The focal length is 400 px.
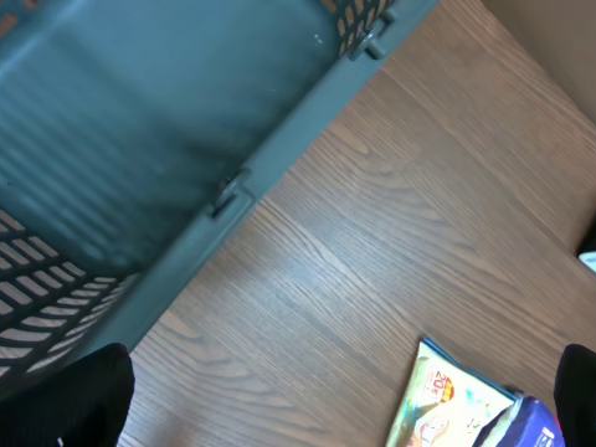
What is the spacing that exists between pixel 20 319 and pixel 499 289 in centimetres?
49.0

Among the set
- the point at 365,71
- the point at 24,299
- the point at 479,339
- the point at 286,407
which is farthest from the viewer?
the point at 479,339

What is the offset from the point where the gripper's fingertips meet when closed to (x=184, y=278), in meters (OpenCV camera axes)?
(-0.054, -0.012, 0.073)

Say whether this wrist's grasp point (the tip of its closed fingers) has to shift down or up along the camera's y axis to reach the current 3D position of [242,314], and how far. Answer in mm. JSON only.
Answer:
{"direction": "down", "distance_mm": 66}

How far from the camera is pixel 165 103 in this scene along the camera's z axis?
1.377ft

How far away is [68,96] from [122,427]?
40.3 cm

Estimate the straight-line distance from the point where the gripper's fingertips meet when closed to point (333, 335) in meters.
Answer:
0.383

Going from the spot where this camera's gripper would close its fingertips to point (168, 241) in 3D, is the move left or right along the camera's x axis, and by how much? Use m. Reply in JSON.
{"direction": "left", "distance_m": 0.136}

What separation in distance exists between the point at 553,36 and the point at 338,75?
0.447 m

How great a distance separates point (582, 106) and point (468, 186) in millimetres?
209

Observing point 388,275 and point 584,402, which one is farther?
point 388,275

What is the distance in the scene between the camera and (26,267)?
0.330 m

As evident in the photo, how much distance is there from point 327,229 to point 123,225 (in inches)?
8.30

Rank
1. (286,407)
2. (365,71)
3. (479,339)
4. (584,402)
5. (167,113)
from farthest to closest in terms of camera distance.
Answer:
(479,339) > (286,407) > (167,113) > (365,71) > (584,402)

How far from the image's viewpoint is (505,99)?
50.4 cm

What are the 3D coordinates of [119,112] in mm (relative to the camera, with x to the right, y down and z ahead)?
(-174, -109, 414)

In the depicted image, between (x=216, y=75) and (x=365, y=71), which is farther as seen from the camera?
(x=216, y=75)

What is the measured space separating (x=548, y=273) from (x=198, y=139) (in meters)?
0.469

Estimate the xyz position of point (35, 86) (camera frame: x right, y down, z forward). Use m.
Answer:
(-0.247, -0.130, 0.404)

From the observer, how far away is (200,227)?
6.68 inches

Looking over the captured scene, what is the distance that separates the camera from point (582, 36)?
442 millimetres

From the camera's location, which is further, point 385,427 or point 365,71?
point 385,427

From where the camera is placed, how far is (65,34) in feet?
1.337

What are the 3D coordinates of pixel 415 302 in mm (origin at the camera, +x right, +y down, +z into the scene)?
(143, 96, 479)

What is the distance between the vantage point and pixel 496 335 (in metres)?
0.494

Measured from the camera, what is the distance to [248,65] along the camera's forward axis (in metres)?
0.431

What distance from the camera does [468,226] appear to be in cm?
49.2
